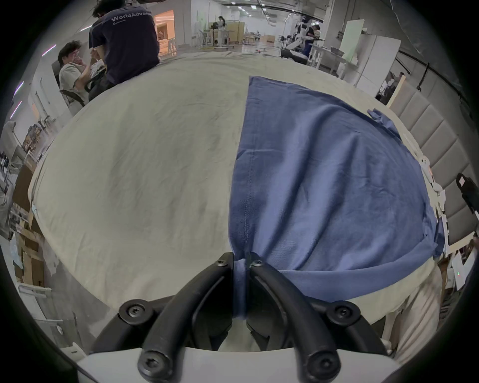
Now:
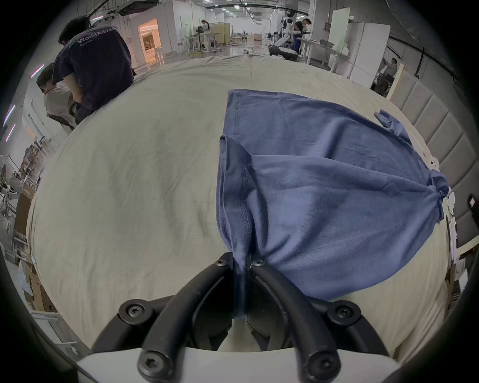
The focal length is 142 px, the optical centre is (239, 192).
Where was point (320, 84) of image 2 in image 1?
[324, 84]
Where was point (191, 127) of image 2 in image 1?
[223, 95]
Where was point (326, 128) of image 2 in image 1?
[324, 108]
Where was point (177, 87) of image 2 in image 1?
[204, 70]
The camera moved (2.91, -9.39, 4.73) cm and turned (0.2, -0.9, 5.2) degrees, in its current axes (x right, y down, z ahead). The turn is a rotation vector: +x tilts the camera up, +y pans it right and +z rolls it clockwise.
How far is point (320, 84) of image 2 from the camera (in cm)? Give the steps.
Same point in image 1: (324, 84)
Lens distortion: too large to triangulate
Depth ≈ 36.7 cm
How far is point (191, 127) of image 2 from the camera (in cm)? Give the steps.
Same point in image 1: (223, 95)
Lens distortion: too large to triangulate
Depth ≈ 20.8 cm
